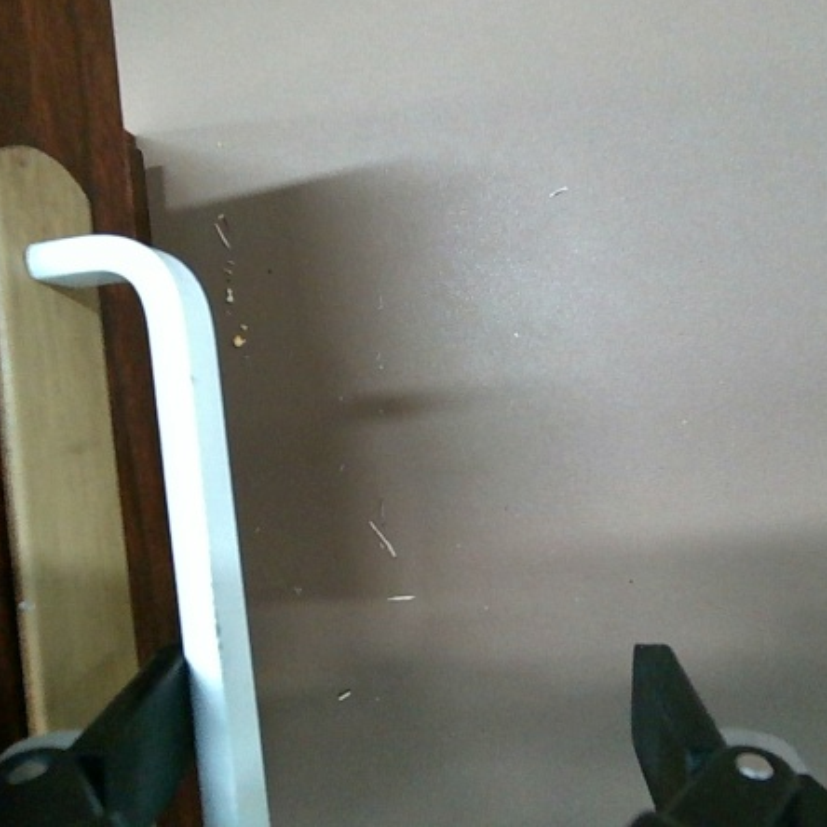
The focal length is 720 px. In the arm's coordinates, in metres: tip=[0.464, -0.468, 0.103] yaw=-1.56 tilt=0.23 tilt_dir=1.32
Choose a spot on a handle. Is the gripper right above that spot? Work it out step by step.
Handle: at (202, 490)
Spot straight below the gripper: (504, 544)
Gap right in the picture ≈ -0.036 m
Gap up in the picture ≈ 0.043 m
Picture right, in the arm's axes = (cos(yaw), sin(yaw)) = (cos(-1.56), sin(-1.56)) = (0.011, -1.000)
Picture up, in the arm's axes = (-sin(yaw), cos(yaw)) = (1.000, 0.011)
Move = gap right × picture right + gap up × picture up = -0.036 × (0.011, -1.000) + 0.043 × (1.000, 0.011) = (0.043, 0.036) m
Goal = tip + move = (0.464, -0.468) + (0.043, 0.036) = (0.507, -0.432) m
Distance to move = √(0.043² + 0.036²) = 0.056 m
Lined up (within 0.02 m)? 0.056 ≥ 0.02, so no
